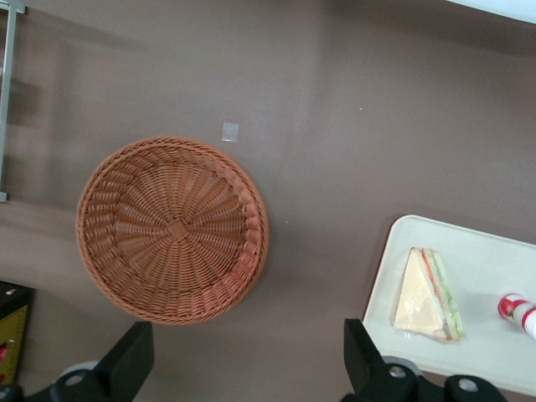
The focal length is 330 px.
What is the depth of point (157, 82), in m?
0.53
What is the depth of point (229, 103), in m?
0.53
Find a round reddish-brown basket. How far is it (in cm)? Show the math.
Position in the image: (172, 222)
Edge pixels: (77, 230), (268, 230)
Apparent span = 268 − 77 = 191 px
Real span ≈ 29.3 cm
Depth = focal length × real span ÷ apparent span = 330 × 29.3 ÷ 191 = 50.6 cm
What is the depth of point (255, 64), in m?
0.52
